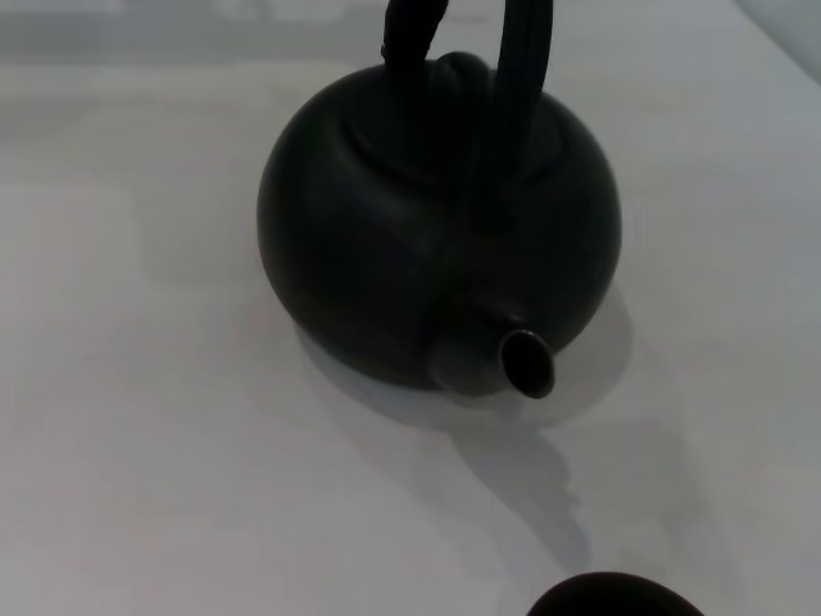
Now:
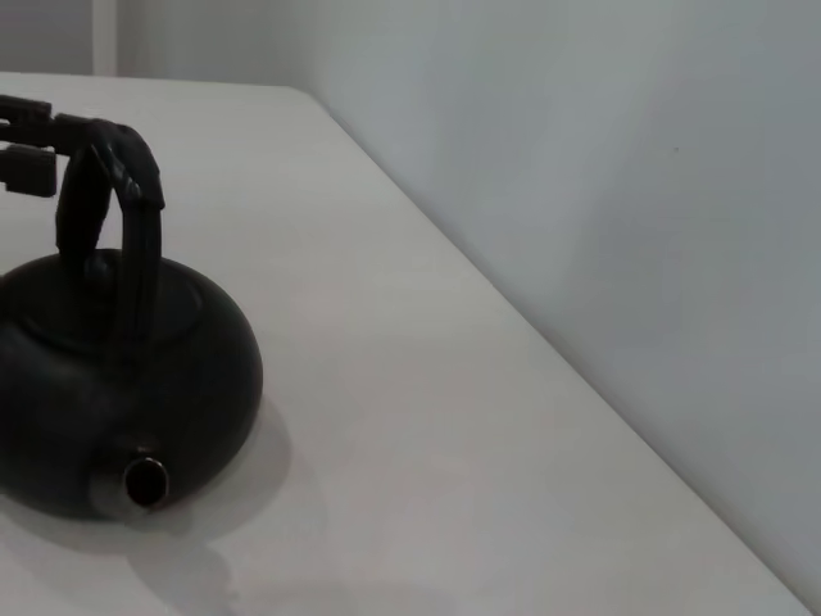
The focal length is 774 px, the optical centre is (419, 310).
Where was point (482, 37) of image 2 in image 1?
out of view
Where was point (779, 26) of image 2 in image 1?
out of view
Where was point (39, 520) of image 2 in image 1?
[353, 378]
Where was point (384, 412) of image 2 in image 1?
[743, 293]
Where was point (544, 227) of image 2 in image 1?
out of view
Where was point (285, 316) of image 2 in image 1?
[610, 163]
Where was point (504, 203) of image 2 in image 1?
out of view
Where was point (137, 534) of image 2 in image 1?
[460, 409]
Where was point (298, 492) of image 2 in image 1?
[642, 382]
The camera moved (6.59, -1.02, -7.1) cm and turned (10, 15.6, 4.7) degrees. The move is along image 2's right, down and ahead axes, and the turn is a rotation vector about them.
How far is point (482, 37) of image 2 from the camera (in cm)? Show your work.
Match in image 1: out of view, so can't triangulate
Depth ≈ 54.8 cm
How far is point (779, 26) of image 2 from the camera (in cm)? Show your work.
Match in image 1: out of view, so can't triangulate
Depth ≈ 37.2 cm
